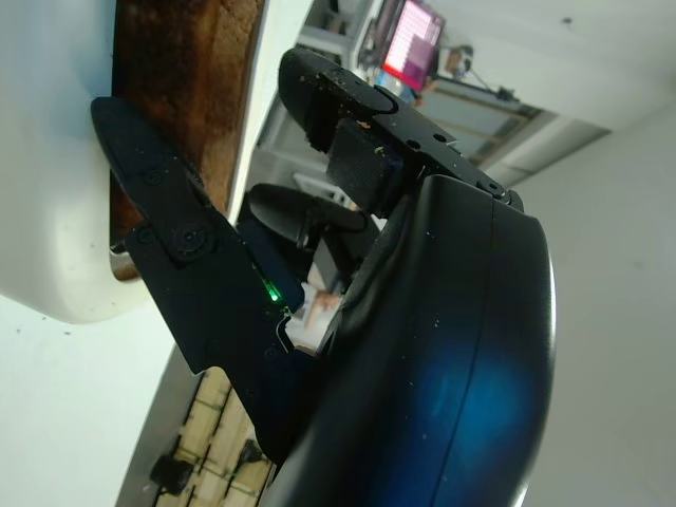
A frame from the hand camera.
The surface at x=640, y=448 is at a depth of 2.26 m.
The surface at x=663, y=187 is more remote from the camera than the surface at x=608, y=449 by 0.39 m.
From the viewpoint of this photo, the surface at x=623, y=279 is 2.82 m away.
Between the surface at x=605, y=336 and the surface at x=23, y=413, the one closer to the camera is the surface at x=23, y=413.
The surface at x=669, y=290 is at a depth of 2.50 m.
